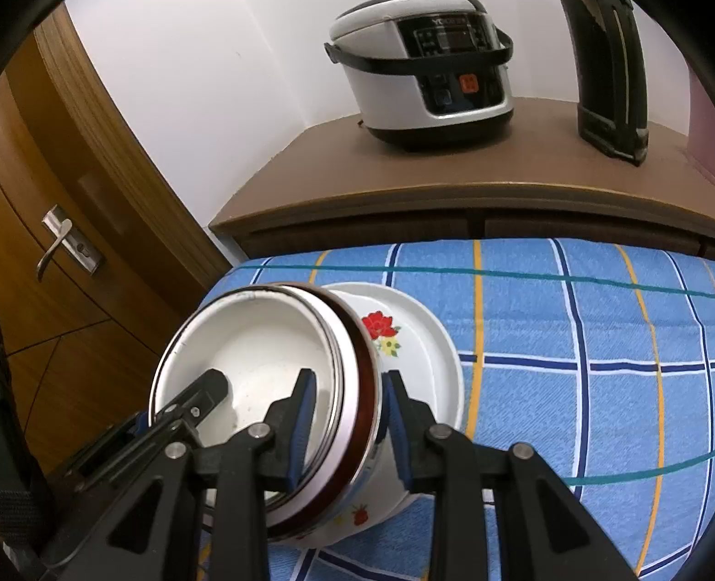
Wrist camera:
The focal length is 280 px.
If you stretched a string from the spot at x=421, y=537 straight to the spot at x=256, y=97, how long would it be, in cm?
around 67.2 cm
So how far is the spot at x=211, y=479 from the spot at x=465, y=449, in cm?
around 7.3 cm
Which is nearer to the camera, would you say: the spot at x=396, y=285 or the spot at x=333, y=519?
the spot at x=333, y=519
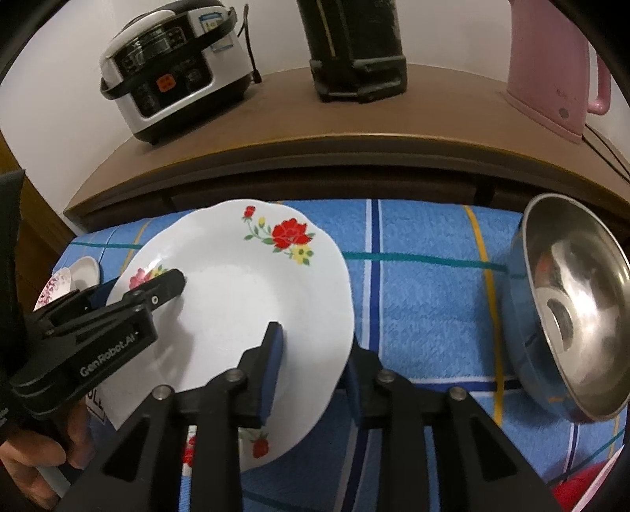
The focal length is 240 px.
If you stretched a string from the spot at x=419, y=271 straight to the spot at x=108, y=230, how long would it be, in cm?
around 38.2 cm
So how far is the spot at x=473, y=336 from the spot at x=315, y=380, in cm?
around 9.1 cm
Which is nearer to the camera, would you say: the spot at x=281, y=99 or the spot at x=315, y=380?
the spot at x=315, y=380
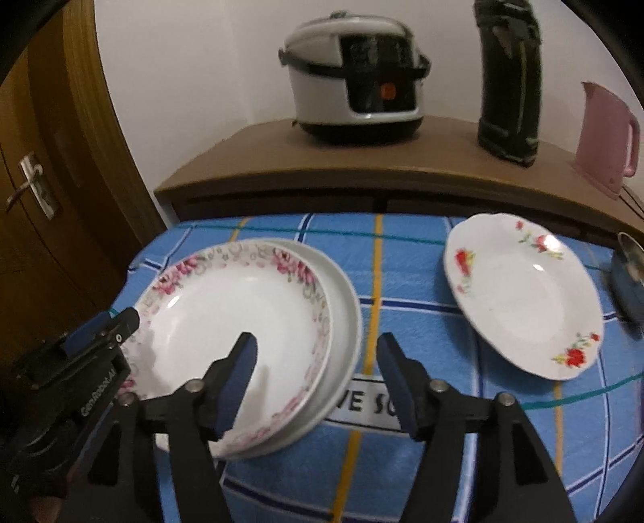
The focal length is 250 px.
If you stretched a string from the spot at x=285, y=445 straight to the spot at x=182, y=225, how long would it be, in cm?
around 31.5 cm
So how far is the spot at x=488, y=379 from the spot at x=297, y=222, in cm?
around 23.9 cm
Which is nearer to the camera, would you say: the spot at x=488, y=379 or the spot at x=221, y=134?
the spot at x=488, y=379
